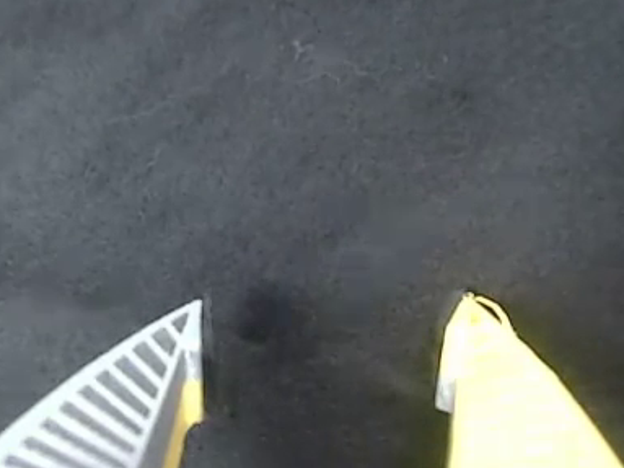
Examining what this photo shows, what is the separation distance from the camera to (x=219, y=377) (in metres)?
0.129

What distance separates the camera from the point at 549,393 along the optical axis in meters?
0.103

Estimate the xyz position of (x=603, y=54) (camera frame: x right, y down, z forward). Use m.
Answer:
(0.045, -0.028, 0.120)

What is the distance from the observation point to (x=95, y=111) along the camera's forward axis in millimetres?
123

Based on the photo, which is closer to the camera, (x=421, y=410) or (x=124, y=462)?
(x=124, y=462)

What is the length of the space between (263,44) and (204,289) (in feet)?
0.139

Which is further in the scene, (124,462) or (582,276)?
(582,276)

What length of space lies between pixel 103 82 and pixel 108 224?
2.4 cm

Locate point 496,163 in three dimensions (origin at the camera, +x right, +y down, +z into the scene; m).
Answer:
(0.030, -0.011, 0.123)

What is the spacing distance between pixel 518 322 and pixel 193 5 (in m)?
0.075

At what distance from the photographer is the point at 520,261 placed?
0.125 metres

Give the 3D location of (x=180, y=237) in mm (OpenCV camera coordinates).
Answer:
(-23, 1, 126)

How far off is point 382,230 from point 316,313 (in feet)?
0.059

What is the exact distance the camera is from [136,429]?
0.095 metres

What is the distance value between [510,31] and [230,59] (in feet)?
0.147

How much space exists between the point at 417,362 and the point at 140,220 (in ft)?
0.174

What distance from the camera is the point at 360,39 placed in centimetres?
12.0

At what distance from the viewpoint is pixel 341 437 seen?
0.427ft

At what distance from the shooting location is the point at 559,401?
0.102 metres

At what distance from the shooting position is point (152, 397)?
10.1cm
